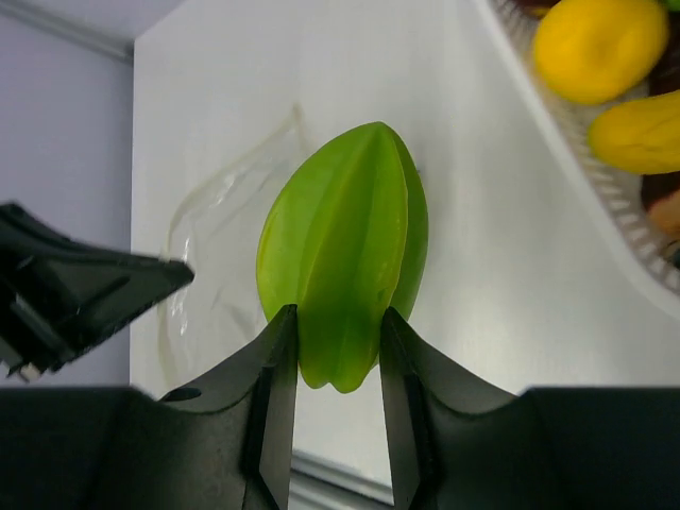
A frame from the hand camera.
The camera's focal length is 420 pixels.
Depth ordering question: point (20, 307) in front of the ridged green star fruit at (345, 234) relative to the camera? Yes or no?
no
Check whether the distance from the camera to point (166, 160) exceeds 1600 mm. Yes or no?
no
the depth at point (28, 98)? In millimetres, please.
706 mm
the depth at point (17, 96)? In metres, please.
0.695 m
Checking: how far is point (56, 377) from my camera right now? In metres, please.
0.740 m
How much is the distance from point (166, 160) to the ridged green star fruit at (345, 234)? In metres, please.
0.707 m
